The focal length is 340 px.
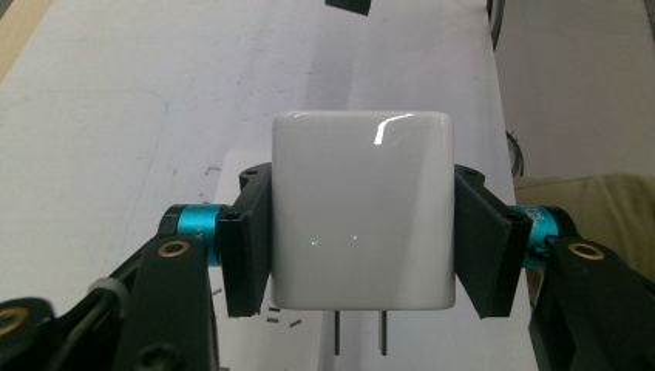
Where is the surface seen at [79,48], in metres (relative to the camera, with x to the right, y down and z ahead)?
(-0.272, -0.150, 0.365)

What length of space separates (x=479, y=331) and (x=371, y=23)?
0.288 metres

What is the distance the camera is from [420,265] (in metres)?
0.076

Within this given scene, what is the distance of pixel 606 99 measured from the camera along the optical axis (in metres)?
1.016

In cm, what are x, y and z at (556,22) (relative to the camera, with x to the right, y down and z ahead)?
(80.3, -57.2, 116.6)

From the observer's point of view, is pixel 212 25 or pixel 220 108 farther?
pixel 212 25

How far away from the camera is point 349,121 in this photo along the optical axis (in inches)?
3.06

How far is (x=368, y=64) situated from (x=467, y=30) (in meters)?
0.102

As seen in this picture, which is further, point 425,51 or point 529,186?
point 529,186

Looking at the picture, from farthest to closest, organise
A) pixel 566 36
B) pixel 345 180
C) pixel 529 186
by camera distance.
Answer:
pixel 566 36, pixel 529 186, pixel 345 180

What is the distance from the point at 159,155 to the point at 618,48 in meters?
1.421

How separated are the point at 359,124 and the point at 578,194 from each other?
0.402 meters

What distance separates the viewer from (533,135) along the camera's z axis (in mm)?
994

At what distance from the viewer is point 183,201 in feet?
0.902

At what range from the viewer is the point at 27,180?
299mm

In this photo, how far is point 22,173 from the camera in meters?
0.303

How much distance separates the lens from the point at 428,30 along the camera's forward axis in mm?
323
